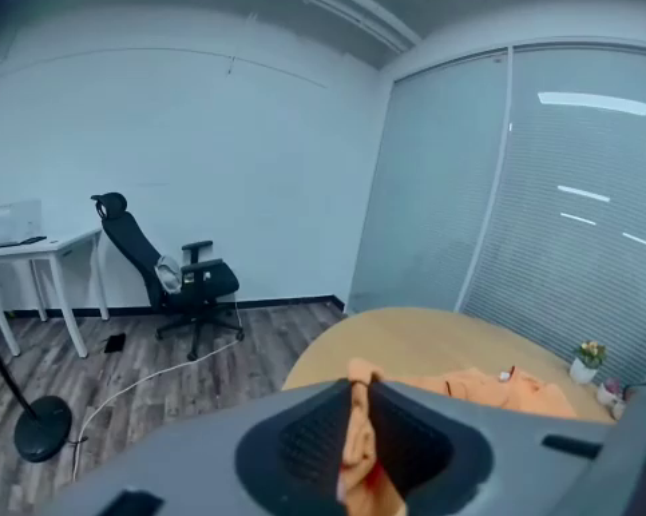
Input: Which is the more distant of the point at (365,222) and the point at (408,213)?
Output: The point at (365,222) sits farther back.
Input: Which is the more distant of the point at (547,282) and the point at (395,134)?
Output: The point at (395,134) sits farther back.
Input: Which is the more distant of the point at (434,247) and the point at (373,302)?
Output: The point at (373,302) sits farther back.
